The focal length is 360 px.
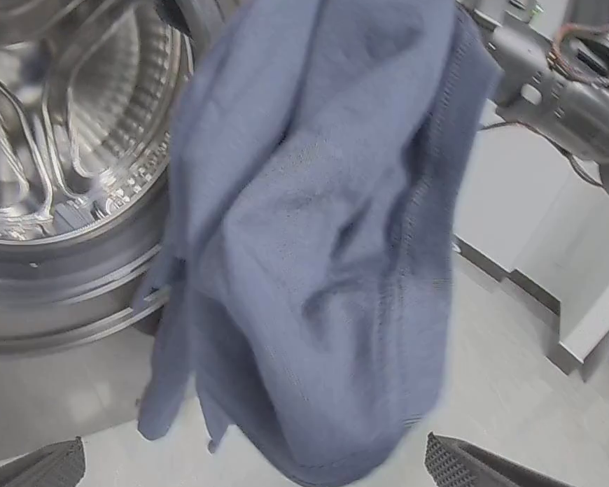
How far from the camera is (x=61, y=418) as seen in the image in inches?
14.73

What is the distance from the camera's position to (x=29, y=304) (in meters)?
0.271

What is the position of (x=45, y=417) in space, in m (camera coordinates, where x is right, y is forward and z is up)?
(-0.315, 0.351, -0.217)

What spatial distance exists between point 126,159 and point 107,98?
116 millimetres

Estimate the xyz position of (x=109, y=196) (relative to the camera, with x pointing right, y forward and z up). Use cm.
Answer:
(-33.4, 57.1, 8.5)

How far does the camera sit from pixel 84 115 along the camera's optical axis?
48.1cm

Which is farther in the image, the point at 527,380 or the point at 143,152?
the point at 527,380

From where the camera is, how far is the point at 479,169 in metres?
2.368

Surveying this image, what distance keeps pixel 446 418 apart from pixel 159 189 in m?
0.904

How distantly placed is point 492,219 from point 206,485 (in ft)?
8.013

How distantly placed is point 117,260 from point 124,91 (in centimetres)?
35.5

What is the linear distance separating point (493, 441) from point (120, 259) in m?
1.040

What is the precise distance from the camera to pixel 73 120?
0.467 meters

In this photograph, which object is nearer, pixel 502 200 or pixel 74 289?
pixel 74 289

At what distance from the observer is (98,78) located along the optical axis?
0.473 meters

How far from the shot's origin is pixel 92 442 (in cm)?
44.8

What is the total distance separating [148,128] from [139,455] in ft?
1.790

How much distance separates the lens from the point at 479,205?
242.0 cm

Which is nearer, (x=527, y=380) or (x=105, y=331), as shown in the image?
(x=105, y=331)

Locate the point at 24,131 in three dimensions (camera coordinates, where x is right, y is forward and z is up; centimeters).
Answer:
(-38.9, 41.4, 16.5)

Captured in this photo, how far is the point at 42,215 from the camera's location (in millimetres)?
487

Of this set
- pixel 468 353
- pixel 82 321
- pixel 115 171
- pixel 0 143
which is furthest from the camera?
pixel 468 353

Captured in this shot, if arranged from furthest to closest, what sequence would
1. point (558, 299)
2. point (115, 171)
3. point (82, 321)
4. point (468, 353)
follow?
point (558, 299), point (468, 353), point (115, 171), point (82, 321)
